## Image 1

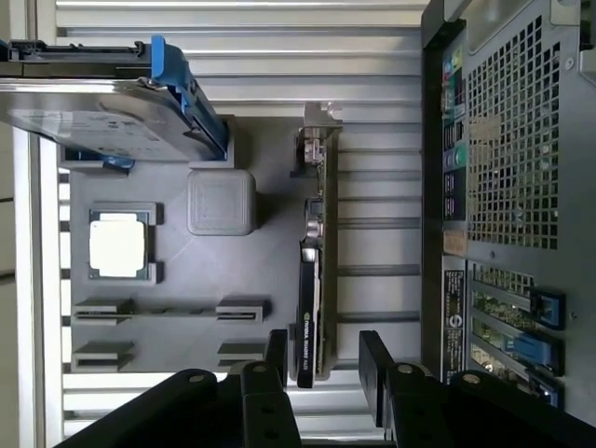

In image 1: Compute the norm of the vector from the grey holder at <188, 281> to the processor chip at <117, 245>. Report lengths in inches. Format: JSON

{"result_in": 2.4}

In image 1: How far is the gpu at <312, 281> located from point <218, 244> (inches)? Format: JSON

{"result_in": 4.1}

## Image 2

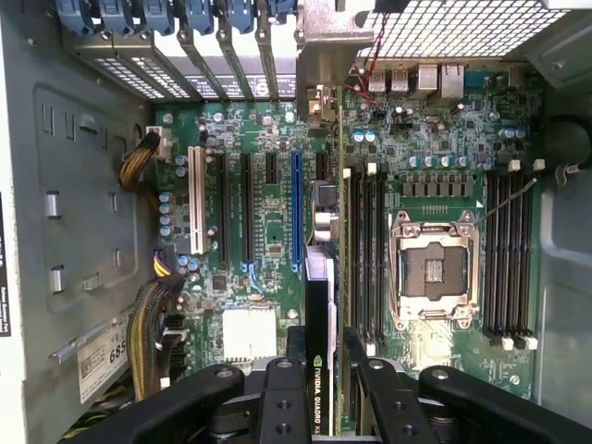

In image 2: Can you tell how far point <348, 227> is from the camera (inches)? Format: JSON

{"result_in": 11.9}

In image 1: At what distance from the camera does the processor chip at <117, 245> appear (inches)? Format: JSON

{"result_in": 11.1}

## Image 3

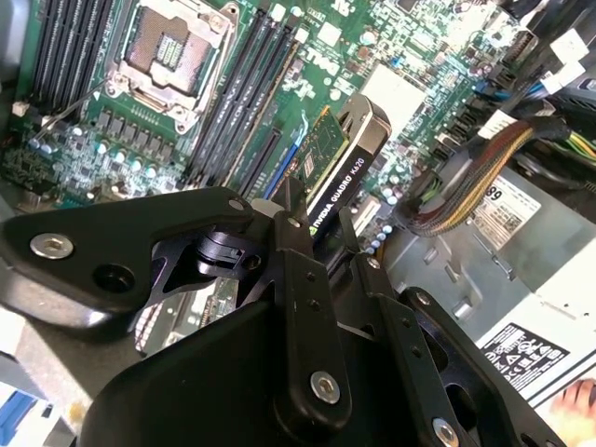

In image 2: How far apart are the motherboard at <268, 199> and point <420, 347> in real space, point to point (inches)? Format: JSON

{"result_in": 7.2}

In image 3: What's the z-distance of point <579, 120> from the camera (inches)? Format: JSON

{"result_in": 10.9}

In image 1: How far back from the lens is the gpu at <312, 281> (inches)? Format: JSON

{"result_in": 8.9}

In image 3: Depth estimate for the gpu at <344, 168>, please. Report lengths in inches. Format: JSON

{"result_in": 5.2}

